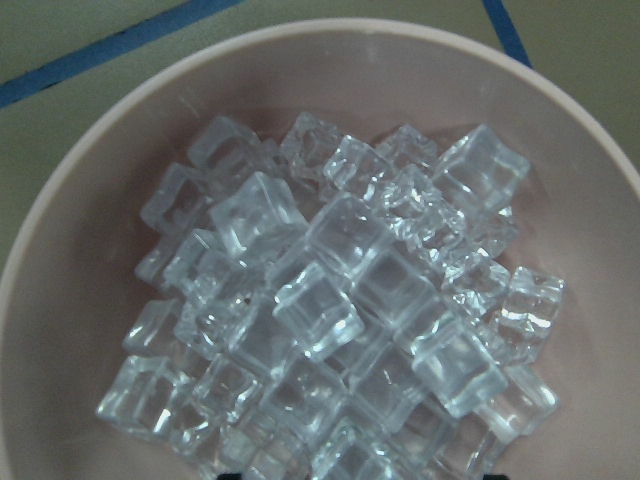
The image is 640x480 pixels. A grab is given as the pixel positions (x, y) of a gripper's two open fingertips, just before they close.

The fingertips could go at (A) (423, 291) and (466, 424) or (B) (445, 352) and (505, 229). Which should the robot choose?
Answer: A

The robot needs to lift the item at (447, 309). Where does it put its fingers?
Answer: [[393, 408], [465, 289]]

